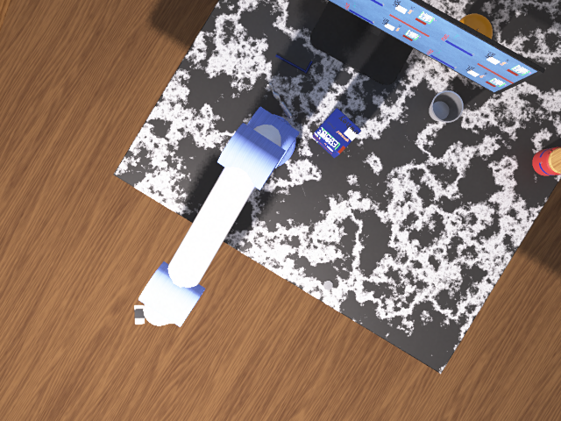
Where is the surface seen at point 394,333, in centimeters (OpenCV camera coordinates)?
(26.0, 28.2, 230.8)

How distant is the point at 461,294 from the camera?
7.569ft

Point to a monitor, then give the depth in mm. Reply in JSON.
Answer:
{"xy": [419, 33], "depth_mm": 1997}

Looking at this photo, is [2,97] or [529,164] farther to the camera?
[2,97]

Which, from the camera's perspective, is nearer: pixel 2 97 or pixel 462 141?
pixel 462 141

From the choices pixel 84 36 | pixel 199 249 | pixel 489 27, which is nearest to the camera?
pixel 199 249

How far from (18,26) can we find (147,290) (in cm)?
136.6

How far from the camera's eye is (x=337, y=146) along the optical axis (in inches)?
82.10

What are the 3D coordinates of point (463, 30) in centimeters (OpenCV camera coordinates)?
(32.5, -32.0, 178.8)

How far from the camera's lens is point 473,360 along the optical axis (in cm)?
303.1

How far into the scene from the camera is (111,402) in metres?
3.03

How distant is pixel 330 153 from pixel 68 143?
1.05 meters

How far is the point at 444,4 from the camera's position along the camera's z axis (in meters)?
2.30

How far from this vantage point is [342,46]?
2.29 m

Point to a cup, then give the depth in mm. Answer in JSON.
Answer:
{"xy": [446, 107], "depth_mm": 2297}

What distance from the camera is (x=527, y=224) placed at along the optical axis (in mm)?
2305

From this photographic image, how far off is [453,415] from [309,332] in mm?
500

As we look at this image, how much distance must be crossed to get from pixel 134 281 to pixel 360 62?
1.11m

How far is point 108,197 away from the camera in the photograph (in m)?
3.02
